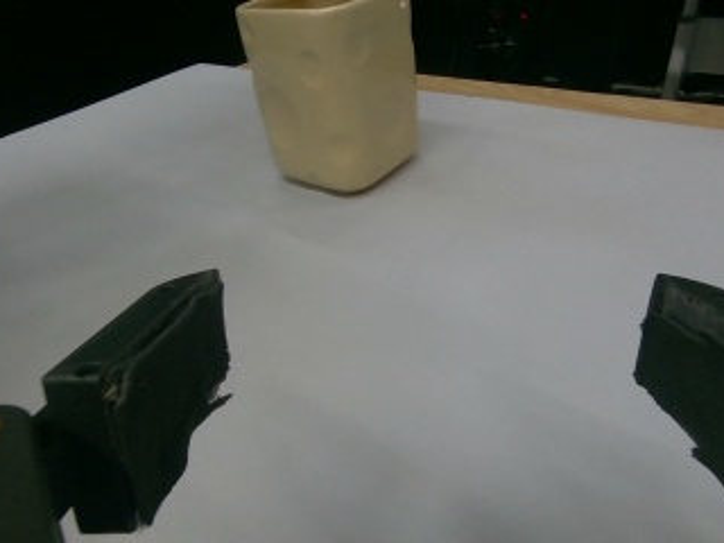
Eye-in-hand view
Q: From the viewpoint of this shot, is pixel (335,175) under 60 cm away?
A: Yes.
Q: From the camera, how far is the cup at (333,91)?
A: Depth: 27.1 cm.
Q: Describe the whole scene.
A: A cream, cup-like container with dimpled sides stands on a white surface with a light wooden edge. Two dark, worn gripper fingers are spread apart in the foreground. The background is mostly dark.
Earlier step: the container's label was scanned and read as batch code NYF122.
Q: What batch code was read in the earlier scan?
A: NYF122
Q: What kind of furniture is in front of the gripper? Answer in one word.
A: Table
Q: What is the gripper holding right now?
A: Nothing, it is open and empty.
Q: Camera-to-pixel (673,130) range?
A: It's 33.4 cm away.
